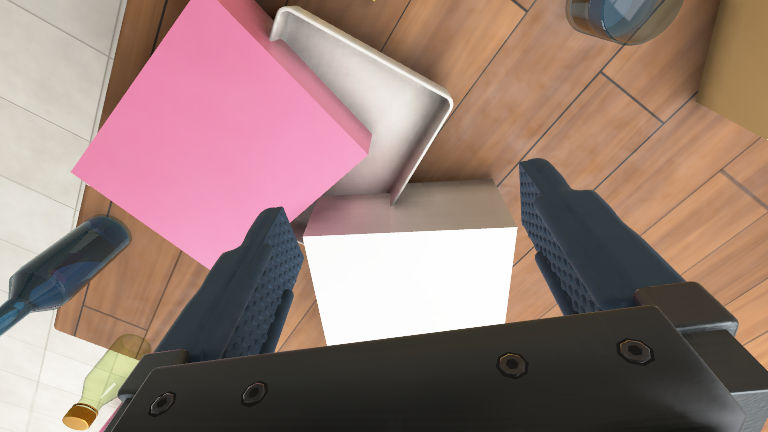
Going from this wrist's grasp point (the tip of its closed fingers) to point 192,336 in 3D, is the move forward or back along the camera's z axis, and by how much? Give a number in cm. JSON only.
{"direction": "back", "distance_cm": 5.9}

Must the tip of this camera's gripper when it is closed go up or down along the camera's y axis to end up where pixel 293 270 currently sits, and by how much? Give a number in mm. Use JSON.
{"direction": "down", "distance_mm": 23}

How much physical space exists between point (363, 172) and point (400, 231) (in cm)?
11.7

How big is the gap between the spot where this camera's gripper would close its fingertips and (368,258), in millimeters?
303

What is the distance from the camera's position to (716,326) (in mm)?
65

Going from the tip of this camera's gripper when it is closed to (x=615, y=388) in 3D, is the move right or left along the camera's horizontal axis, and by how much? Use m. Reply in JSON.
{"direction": "right", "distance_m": 0.024}

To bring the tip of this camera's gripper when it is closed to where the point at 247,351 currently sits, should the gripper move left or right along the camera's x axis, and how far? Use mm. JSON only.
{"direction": "left", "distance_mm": 48}

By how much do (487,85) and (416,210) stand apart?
0.182 m

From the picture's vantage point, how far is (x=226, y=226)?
470 millimetres

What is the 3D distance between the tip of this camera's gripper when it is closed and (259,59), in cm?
29.4

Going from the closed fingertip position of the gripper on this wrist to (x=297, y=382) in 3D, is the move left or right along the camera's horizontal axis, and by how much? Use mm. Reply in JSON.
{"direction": "left", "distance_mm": 22}

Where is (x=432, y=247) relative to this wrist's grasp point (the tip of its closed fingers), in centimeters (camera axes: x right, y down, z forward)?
(5.0, 3.8, 28.6)

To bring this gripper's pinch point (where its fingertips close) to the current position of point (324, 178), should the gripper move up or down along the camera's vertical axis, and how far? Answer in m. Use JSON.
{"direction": "up", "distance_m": 0.043}

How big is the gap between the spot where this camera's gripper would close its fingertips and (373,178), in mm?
360

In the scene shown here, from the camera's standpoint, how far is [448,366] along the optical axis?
0.059 metres

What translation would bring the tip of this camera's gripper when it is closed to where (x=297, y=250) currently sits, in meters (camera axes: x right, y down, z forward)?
(-0.045, 0.016, 0.005)

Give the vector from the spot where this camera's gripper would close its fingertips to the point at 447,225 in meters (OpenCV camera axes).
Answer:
(0.067, 0.012, 0.282)

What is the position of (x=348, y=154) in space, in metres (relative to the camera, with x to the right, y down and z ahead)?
(-0.040, -0.069, 0.415)

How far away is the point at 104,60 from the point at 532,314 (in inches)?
59.00

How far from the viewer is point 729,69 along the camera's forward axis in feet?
1.337
